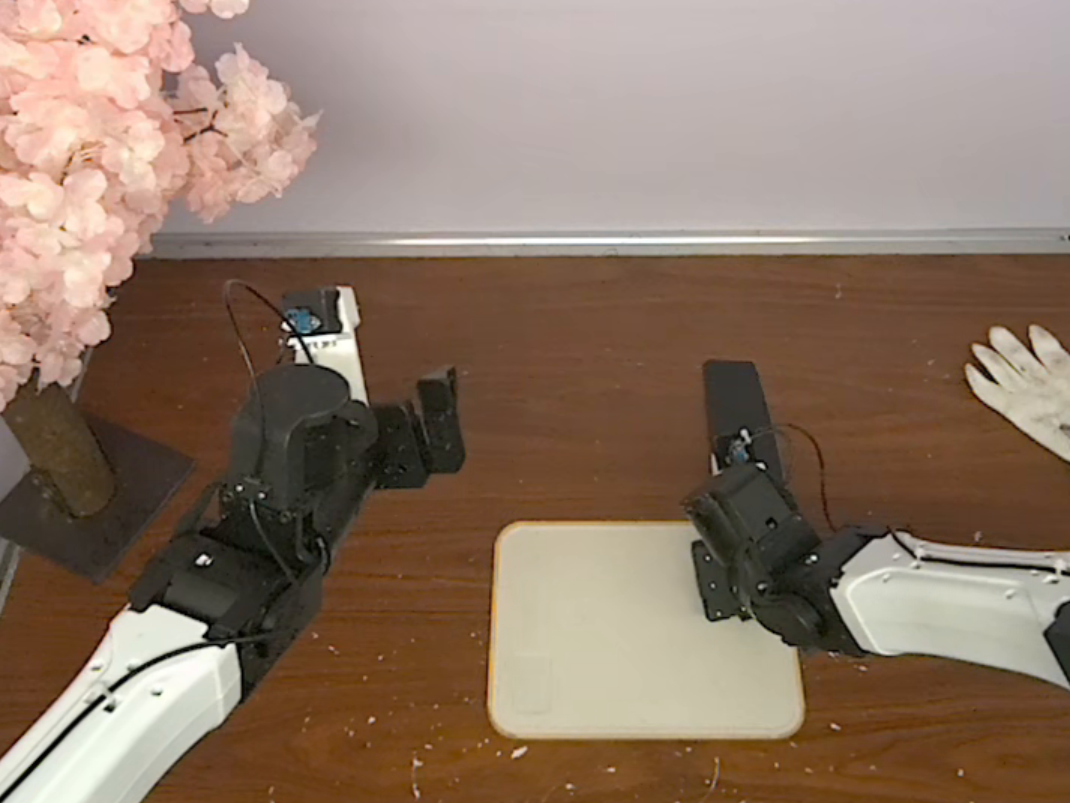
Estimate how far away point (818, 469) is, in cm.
86.9
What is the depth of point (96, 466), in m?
1.00
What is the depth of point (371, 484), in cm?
69.7
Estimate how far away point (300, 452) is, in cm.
58.7
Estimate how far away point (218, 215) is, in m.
0.79
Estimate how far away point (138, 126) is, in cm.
66.0
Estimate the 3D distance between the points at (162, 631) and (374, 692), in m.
0.40
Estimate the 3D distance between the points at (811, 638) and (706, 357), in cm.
46.3
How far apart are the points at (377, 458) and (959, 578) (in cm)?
36.1
